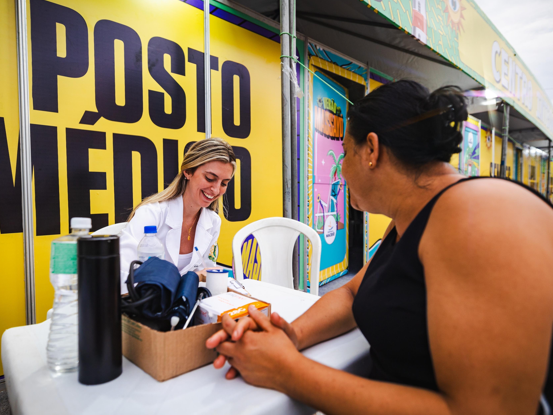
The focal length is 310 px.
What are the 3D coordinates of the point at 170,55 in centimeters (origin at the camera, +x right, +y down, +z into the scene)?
(-89, -127, 259)

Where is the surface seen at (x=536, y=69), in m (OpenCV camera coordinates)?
(2.69, -1.43, 3.36)

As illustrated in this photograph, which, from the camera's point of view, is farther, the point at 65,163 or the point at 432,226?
the point at 65,163

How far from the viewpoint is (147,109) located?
2.45 m

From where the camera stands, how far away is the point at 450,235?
615mm

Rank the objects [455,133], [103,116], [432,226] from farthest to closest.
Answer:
[103,116]
[455,133]
[432,226]

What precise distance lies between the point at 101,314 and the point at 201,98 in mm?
2473

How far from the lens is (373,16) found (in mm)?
3049

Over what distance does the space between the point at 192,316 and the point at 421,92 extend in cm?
90

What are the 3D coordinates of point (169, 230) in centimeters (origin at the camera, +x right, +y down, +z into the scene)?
(-68, 14, 198)

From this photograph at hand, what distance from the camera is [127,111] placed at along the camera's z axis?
234cm

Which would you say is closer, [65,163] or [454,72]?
[65,163]

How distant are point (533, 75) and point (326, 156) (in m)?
5.84

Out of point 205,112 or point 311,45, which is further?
point 311,45

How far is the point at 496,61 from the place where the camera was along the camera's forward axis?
4.70 meters

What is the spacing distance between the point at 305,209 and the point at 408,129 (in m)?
3.03

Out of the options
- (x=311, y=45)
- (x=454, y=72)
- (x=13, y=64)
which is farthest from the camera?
(x=454, y=72)

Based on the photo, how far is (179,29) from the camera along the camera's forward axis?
8.66 ft

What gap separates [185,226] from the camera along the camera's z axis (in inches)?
83.8

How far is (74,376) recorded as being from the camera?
2.35ft

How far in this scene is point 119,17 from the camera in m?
2.28

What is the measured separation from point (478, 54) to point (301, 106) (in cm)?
248

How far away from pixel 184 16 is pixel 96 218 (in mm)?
1847
